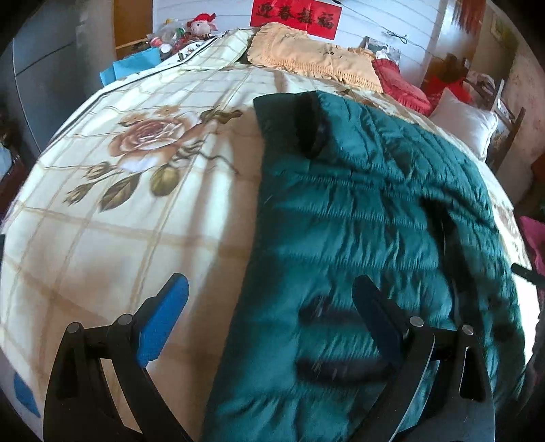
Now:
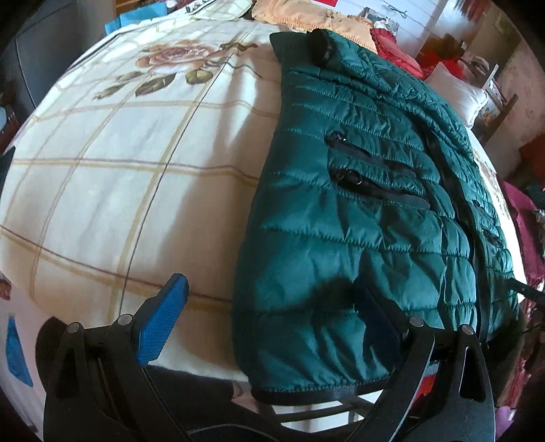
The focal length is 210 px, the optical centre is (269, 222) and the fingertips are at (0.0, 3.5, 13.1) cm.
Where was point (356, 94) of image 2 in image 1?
[357, 193]
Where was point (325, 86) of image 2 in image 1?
[314, 196]
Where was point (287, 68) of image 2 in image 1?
[268, 166]
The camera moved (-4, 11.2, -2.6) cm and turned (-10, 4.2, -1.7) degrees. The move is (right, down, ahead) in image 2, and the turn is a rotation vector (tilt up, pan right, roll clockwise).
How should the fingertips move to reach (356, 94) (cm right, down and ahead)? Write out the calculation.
Match in image 1: (357, 193)
Lens distortion: too large to triangulate
Depth ≈ 22.6 cm
Right of the camera ≈ 11.7 cm
Down from the camera ≈ -17.3 cm
Offset = (right, down, depth) - fingertips = (11.7, -17.3, 22.6) - (0.0, 3.5, 13.1) = (11.7, -20.8, 9.5) cm
Is that point where the fingertips would close? no
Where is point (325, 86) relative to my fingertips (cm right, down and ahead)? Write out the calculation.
Match in image 1: (314, 196)
Lens distortion: too large to triangulate
Depth ≈ 21.5 cm
Right of the camera ≈ 7.0 cm
Down from the camera ≈ -16.9 cm
Offset = (right, down, depth) - fingertips = (7.0, -16.9, 21.5) - (0.0, 3.5, 13.1) = (7.0, -20.4, 8.4) cm
Is that point where the fingertips would close? no
